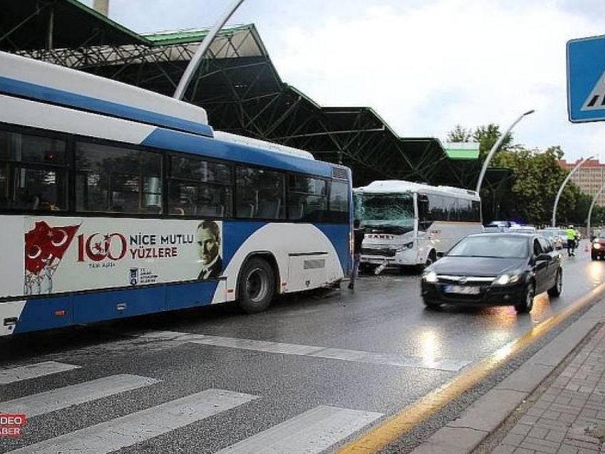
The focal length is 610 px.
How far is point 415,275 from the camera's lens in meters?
19.8

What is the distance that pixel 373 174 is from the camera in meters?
41.3

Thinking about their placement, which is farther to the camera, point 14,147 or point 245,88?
point 245,88

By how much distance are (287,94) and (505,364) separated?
20.1 meters

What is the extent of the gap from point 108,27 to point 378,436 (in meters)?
16.2

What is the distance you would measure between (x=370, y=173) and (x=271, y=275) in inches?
1211

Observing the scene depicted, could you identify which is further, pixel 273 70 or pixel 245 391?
pixel 273 70

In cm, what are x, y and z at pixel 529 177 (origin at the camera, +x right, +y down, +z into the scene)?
(2289, -500, 6094)

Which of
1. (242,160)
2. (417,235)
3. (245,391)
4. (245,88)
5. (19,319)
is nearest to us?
(245,391)

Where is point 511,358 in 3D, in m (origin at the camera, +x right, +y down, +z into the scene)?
(2.46, 1.55, 7.12)

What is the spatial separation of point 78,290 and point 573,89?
5772 mm

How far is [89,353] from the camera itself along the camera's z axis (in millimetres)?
7327

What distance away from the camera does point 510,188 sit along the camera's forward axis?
199 feet

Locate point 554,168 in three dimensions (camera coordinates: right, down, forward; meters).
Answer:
(26.24, -6.08, 62.73)

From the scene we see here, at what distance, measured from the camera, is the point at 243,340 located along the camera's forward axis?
26.7 ft

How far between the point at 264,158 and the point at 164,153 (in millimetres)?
2447

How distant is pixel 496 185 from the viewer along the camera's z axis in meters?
56.6

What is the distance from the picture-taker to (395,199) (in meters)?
20.0

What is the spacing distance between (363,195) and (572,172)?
32.3 meters

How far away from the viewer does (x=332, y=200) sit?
1298 centimetres

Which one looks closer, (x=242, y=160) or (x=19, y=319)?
(x=19, y=319)

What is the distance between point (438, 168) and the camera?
1823 inches

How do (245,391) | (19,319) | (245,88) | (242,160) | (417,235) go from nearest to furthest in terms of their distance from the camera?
(245,391)
(19,319)
(242,160)
(417,235)
(245,88)
